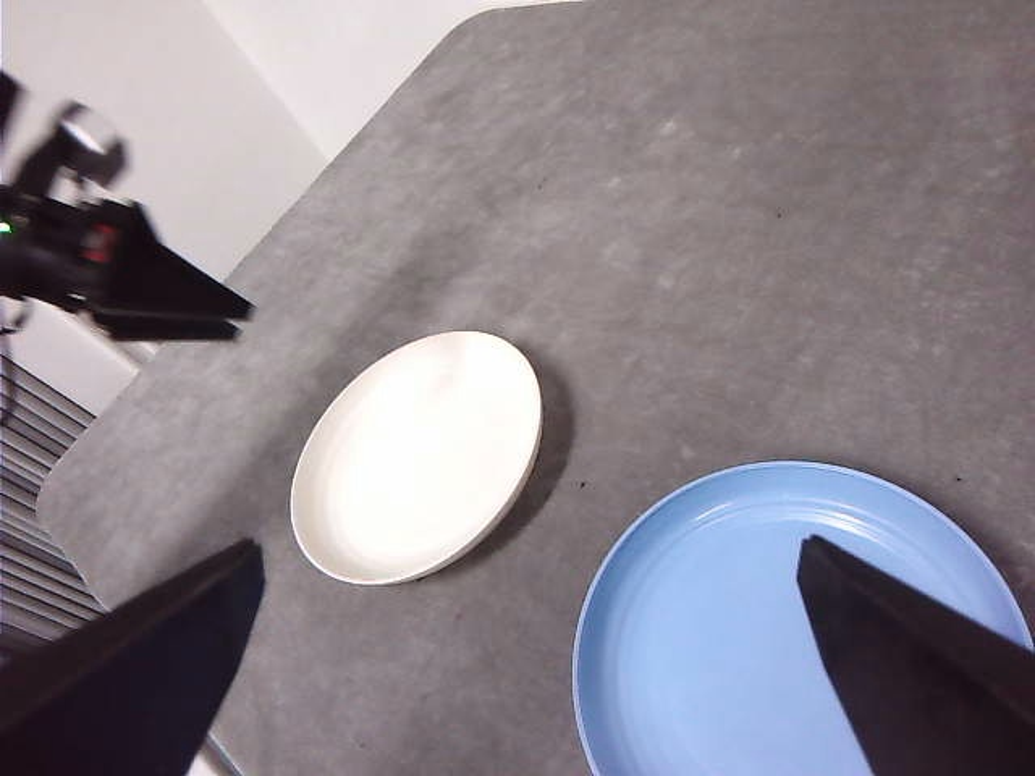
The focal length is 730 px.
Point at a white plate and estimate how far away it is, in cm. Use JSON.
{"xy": [418, 458], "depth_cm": 52.6}
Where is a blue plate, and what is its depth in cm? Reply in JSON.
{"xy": [777, 621], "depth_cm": 35.6}
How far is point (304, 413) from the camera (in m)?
0.62
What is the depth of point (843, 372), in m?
0.42
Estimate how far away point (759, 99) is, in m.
0.60
